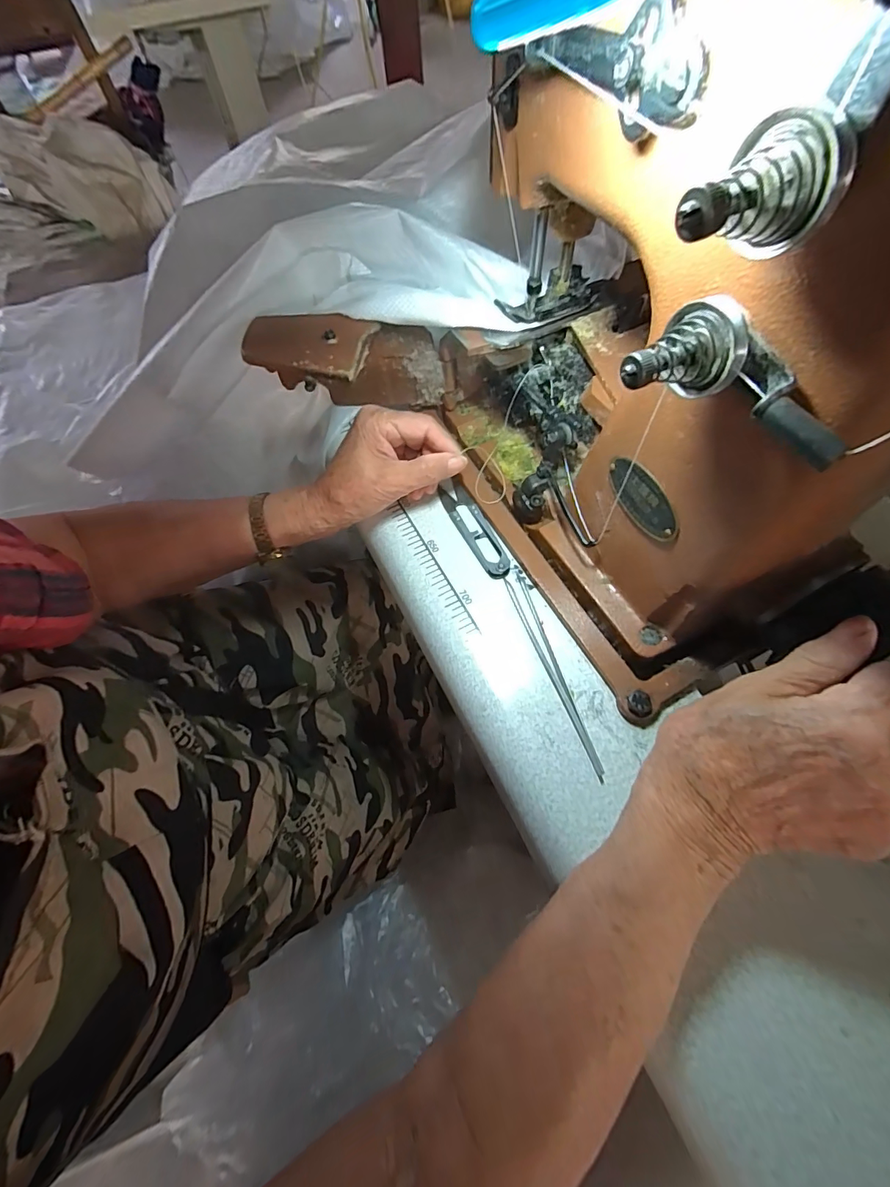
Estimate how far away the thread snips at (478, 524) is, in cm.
35.3
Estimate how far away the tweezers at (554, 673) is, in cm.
29.9
